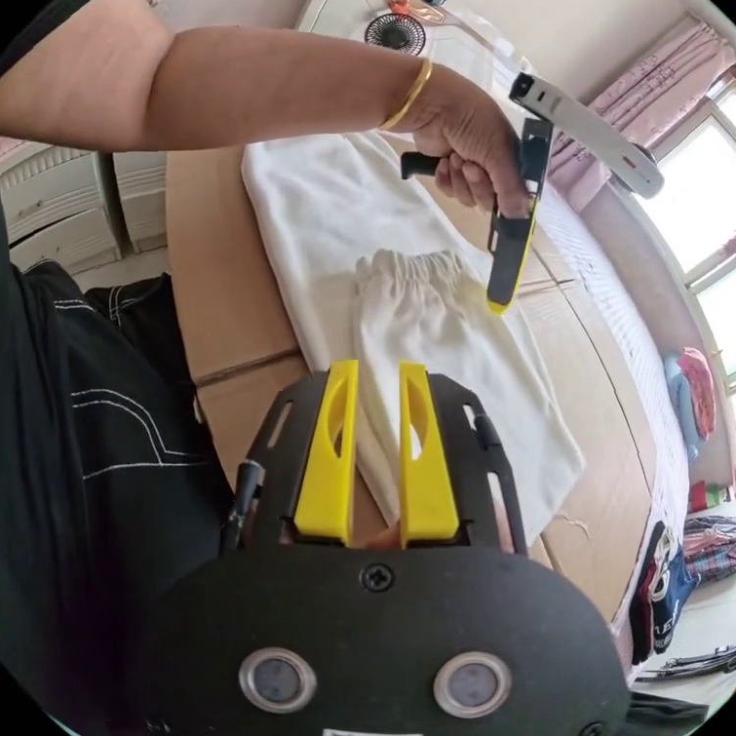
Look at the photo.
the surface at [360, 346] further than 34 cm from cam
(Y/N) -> N
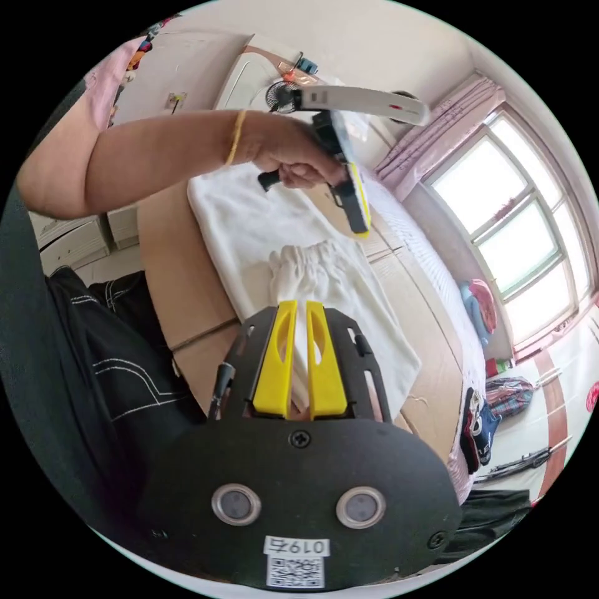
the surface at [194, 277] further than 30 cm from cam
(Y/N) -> N
